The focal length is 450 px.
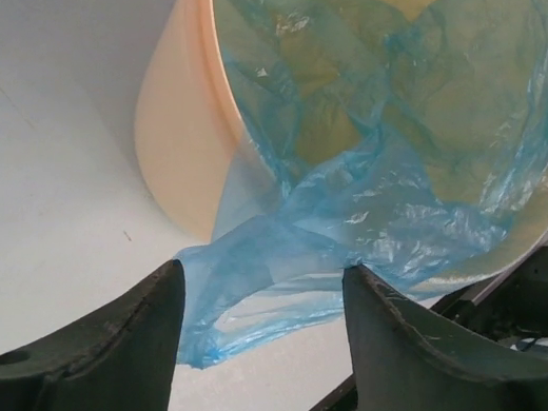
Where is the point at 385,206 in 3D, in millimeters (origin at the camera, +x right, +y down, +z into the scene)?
(45, 0, 185)

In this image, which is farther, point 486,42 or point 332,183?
point 486,42

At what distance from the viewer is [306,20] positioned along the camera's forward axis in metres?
0.296

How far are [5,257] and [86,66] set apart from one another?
16.7 cm

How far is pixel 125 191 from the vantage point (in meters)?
0.383

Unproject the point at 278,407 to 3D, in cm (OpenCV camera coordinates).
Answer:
(0.5, 19.5, 43.1)

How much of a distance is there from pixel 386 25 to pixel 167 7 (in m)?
0.212

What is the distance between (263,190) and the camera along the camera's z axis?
0.559ft

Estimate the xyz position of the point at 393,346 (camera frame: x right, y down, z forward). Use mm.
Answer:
(23, 28, 88)

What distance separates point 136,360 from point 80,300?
300mm

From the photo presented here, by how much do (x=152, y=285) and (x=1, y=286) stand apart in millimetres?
283

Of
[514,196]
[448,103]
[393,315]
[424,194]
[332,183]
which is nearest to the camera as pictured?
[393,315]

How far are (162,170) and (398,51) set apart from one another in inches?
6.91

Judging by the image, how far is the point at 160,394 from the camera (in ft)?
0.372

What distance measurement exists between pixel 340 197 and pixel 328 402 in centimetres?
34.7

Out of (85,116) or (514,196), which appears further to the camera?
(85,116)

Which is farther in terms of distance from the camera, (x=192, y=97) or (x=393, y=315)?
(x=192, y=97)

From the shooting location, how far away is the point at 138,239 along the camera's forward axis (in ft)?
1.261

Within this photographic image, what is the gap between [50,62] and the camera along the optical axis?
364 mm

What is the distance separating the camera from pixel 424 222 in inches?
7.62

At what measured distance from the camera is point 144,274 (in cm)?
38.4

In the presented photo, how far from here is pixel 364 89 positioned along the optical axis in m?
0.284

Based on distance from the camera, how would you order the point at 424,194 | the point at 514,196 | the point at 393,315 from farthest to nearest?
the point at 514,196
the point at 424,194
the point at 393,315
